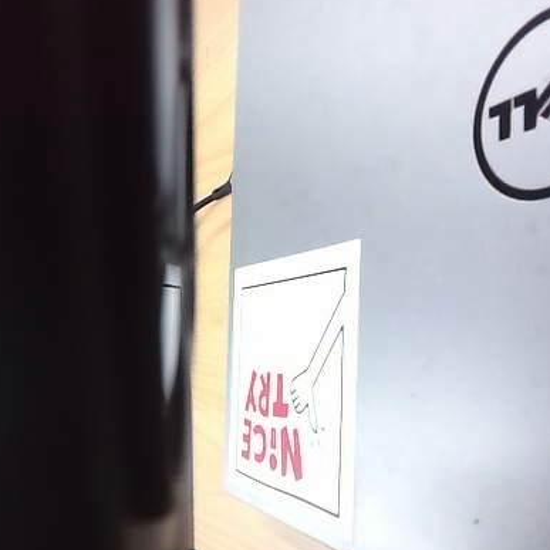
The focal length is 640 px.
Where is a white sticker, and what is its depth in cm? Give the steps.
Pixel: (293, 388)
Edges: (289, 524), (296, 255)
Apparent size = √((296 - 289)² + (524 - 255)²) = 269 px
Physical size ≈ 9.4 cm
Distance = focal length × physical size / apparent size = 640 × 9.4 / 269 = 22.4 cm
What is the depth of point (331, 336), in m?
0.206
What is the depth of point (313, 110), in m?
0.223
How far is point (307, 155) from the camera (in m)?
0.226
